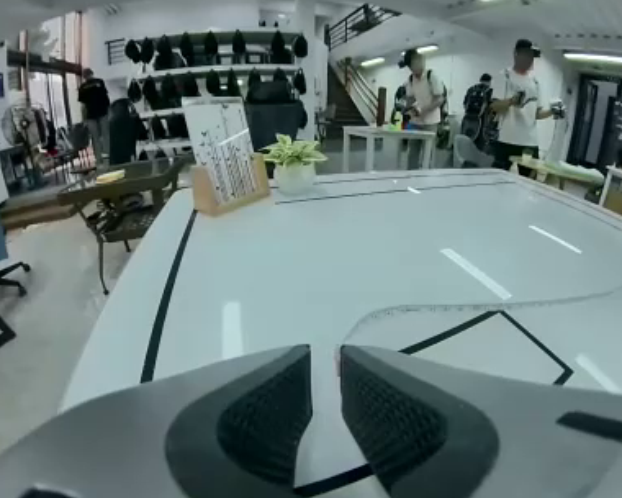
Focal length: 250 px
Q1. What depth does the camera see the tape at (511, 305) at?
A1. 0.150 m

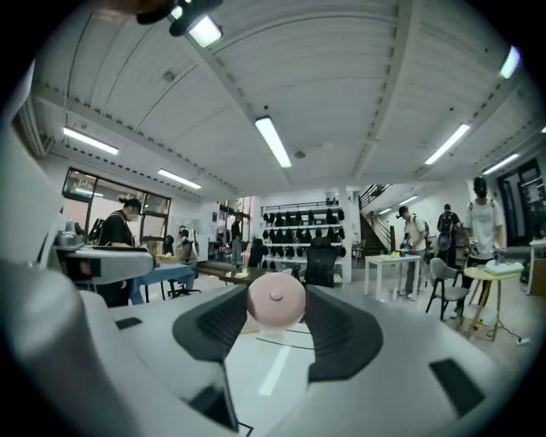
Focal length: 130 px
Q2. What depth does the camera see the spot at (170, 247) at?
A2. 1.889 m

